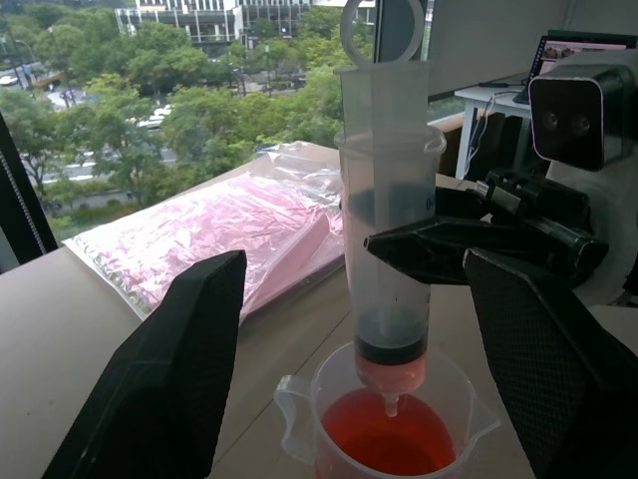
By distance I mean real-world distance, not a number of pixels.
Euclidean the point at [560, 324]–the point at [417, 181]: 8.5 cm
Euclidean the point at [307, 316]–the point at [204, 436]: 32.4 cm
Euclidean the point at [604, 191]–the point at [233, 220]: 43.4 cm
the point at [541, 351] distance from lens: 6.9 cm
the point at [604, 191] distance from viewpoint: 14.6 cm
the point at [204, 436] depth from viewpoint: 6.7 cm
